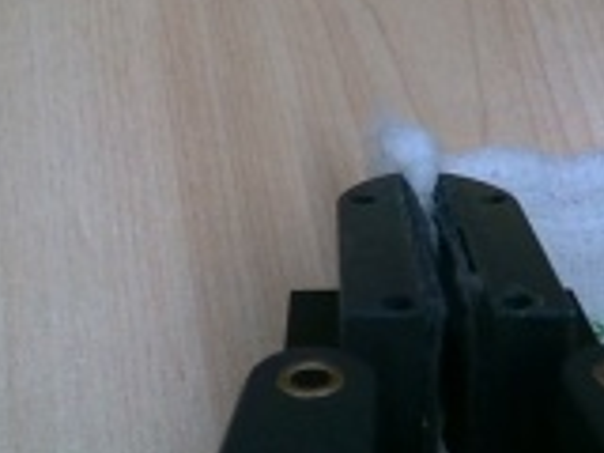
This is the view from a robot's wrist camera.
Depth to the point at x=602, y=134, please. Tell me briefly. Somewhere near 12.7 centimeters.
Could you estimate how much farther the point at x=201, y=39 is from the camera than the point at x=43, y=386? Tell me briefly. by 2.2 centimeters
Answer this for the image: the point at x=118, y=43 closer to the camera than the point at x=318, y=439? No
Distance of the point at x=318, y=439 relative to the point at x=96, y=175? Tell me briefly. Somewhere around 7.1 centimeters.
Does the gap between the lens and the point at x=277, y=130 exceed 20 centimeters? No
how far between the point at x=43, y=386 and the point at x=277, y=130
Tell me briefly. approx 4.9 centimeters
How far would I have to move to get from the point at x=118, y=43 to the point at x=602, y=134 in a straight line? Answer in a sentence. It comes to 7.8 centimeters.
